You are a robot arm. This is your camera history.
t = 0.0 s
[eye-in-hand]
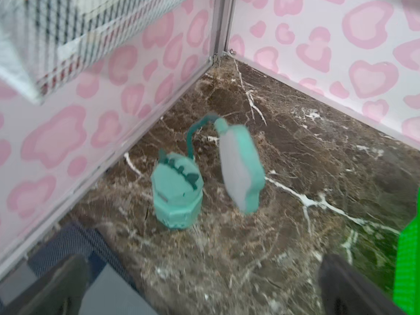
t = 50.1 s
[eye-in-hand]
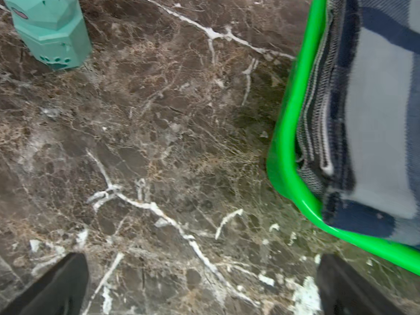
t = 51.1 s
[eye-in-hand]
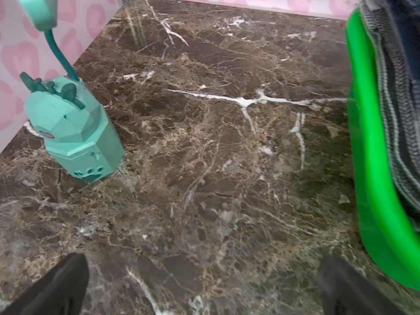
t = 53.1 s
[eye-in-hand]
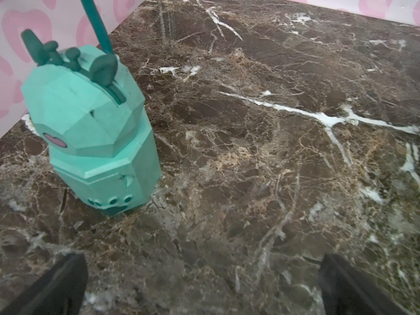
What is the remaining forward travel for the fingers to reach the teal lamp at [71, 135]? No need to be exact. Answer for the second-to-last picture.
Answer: Counting only the direction the gripper points, the teal lamp at [71, 135] is ahead of the jaw tips by 0.12 m.
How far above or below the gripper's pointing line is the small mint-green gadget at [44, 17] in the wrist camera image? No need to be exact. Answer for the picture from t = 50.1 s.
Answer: Looking through the wrist camera, the vertical separation between the gripper's forward line and the small mint-green gadget at [44, 17] is 0.07 m up.
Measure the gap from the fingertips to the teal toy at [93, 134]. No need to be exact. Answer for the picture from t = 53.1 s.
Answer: From the end effector fingertips to the teal toy at [93, 134] it is 0.07 m.
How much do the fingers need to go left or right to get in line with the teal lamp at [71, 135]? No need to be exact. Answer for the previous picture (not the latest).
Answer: The arm's lateral step to align the jaws with the teal lamp at [71, 135] is 0.11 m left.
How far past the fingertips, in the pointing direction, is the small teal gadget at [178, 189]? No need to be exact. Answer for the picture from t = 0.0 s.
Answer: The approach depth from the fingertips to the small teal gadget at [178, 189] is about 0.14 m.
